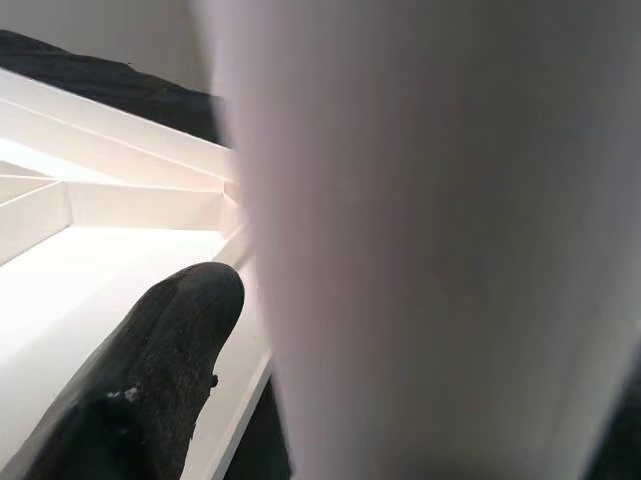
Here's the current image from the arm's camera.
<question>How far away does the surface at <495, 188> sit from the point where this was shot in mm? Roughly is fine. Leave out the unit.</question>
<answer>45</answer>
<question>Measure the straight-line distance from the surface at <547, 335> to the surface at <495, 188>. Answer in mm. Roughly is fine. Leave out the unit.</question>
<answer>24</answer>
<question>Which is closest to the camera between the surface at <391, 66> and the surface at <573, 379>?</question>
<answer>surface at <391, 66></answer>
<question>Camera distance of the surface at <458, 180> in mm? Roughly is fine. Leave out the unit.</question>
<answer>45</answer>
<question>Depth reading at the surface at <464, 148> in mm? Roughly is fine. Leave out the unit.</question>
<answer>44</answer>
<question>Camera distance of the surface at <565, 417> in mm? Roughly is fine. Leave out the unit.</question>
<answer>62</answer>
